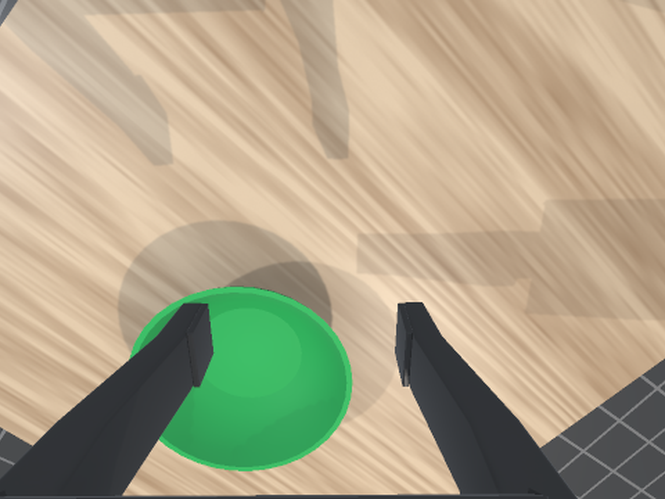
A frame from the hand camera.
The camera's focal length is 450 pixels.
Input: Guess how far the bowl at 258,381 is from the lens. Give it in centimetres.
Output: roughly 26.6 centimetres
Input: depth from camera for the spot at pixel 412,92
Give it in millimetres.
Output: roughly 216 millimetres
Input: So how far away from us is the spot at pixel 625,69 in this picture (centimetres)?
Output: roughly 21.6 centimetres
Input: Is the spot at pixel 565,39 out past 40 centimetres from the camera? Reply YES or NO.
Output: NO
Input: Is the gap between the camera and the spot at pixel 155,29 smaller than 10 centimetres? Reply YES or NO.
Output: NO
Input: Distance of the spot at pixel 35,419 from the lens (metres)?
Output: roughly 0.274 metres
